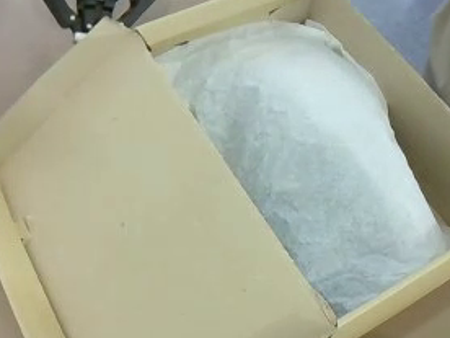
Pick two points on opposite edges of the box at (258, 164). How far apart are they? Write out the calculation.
Real size ≈ 41.8 cm
Edges: (12, 304), (416, 75)
Size in the image = sqrt((416 - 12)^2 + (304 - 75)^2) = 464 px
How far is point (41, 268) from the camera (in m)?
0.53
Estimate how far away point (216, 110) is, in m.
0.52
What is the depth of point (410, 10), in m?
1.80
